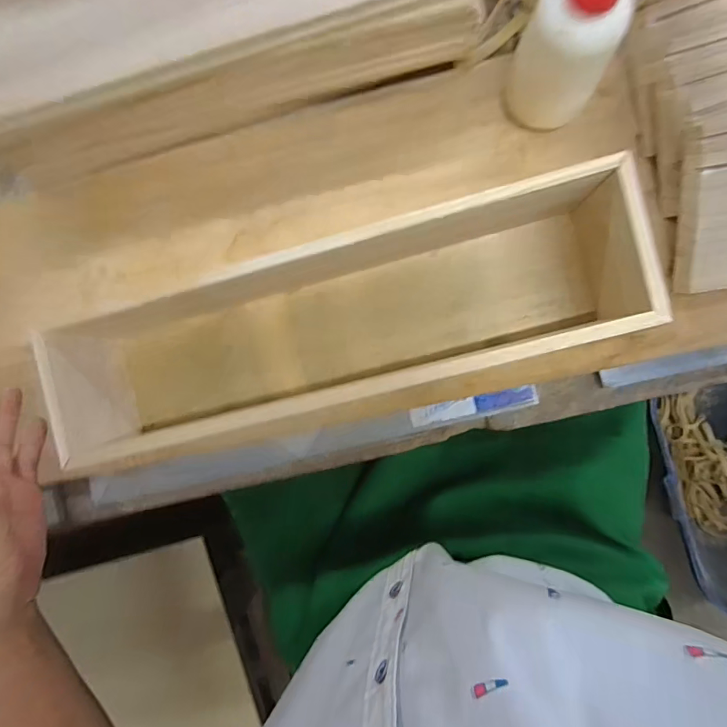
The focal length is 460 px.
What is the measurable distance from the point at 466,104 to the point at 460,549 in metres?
0.37

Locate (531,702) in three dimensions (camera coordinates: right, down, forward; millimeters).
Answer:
(72, 145, 197)

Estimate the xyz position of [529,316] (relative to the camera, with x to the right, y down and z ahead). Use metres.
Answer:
(0.127, -0.036, 0.354)

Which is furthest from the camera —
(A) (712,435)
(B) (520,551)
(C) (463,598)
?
(A) (712,435)

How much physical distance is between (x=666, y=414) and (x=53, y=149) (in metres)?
1.10

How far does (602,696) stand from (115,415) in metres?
0.35

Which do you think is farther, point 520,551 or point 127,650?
point 127,650

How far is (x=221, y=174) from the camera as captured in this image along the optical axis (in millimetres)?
387

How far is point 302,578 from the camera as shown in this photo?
446 mm

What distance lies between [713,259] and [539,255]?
0.12 metres

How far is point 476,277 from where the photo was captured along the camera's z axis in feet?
1.17

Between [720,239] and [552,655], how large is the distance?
30.1 centimetres

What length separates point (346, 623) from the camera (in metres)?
0.32

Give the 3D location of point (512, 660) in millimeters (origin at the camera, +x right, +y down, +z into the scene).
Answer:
(69, 137, 213)

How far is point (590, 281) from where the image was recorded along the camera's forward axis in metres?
0.34

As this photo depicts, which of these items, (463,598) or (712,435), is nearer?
(463,598)

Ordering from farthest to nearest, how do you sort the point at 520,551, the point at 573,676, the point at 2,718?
the point at 520,551 → the point at 2,718 → the point at 573,676

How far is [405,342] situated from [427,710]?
0.23m

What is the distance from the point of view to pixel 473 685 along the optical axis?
0.21 metres

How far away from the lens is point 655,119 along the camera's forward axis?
332mm

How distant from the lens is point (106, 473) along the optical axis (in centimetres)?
41.5

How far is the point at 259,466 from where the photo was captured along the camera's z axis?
1.312 feet

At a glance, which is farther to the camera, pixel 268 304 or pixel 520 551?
pixel 520 551
